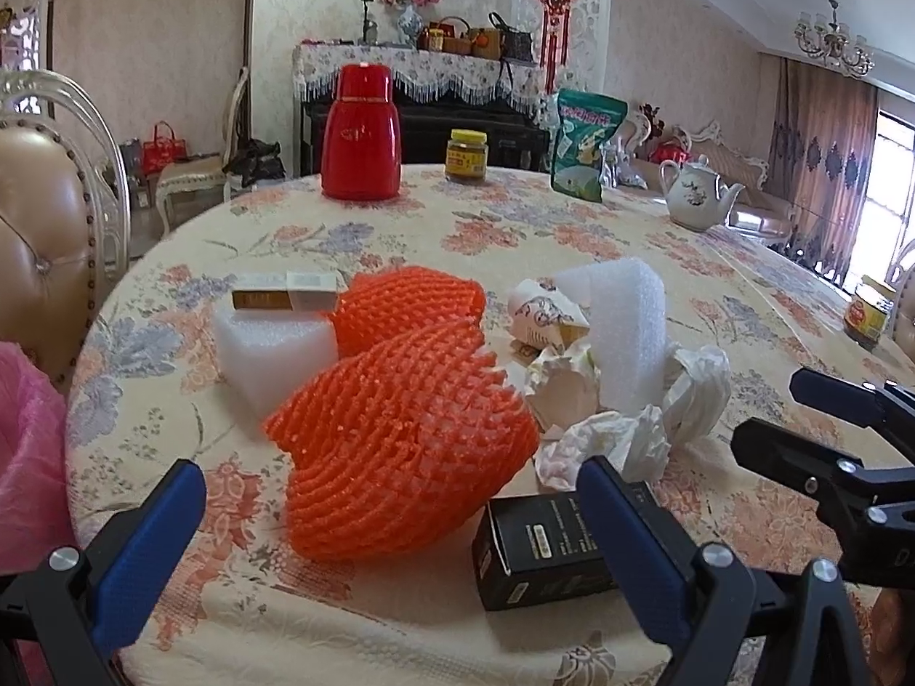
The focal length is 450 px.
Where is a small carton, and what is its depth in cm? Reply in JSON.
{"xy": [258, 291], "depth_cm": 27.5}
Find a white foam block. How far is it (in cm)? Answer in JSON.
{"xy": [621, 294], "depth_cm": 24.0}
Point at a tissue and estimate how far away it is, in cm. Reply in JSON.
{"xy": [634, 445], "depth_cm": 19.4}
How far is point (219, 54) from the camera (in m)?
3.08
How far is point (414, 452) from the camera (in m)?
0.17
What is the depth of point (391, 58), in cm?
220.5
